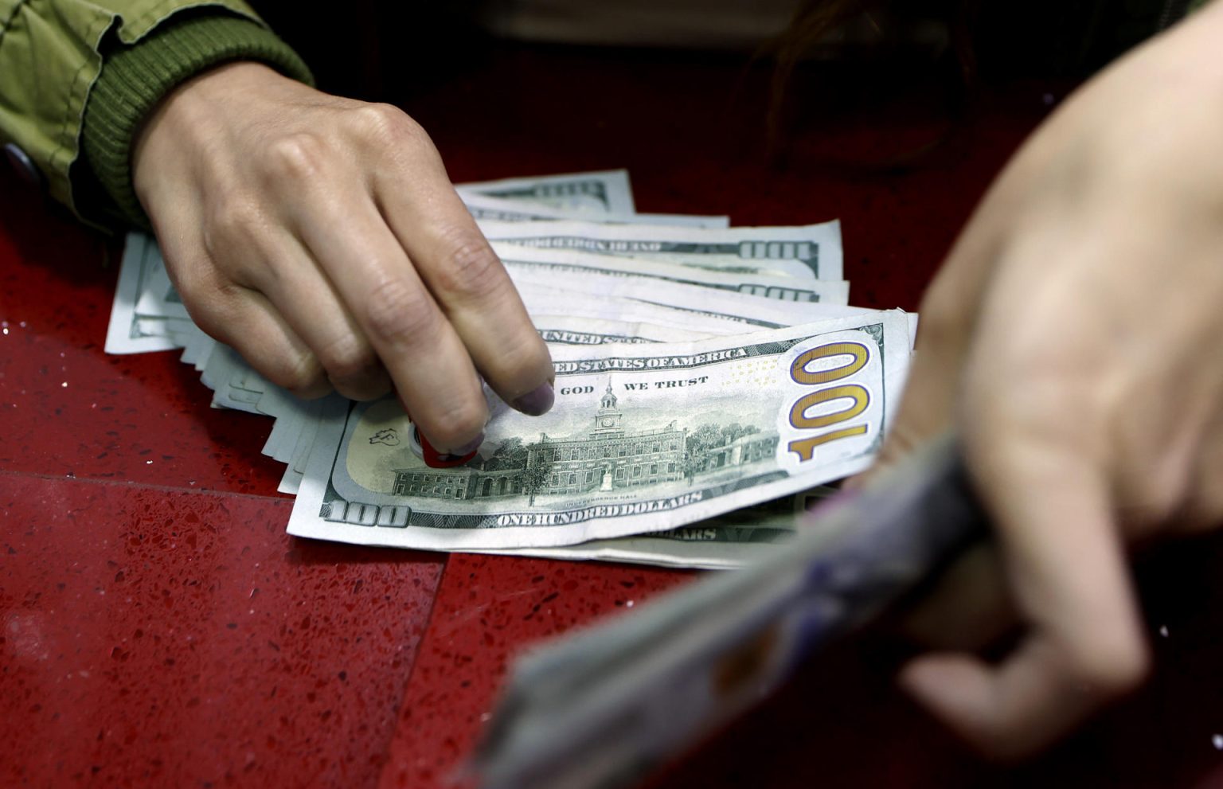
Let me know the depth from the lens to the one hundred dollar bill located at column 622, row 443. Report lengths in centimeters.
28.7 cm
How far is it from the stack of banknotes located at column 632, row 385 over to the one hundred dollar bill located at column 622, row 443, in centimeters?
1.8 cm
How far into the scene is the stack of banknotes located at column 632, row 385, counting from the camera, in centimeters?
29.7 cm
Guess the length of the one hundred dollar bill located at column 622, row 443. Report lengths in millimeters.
154 mm
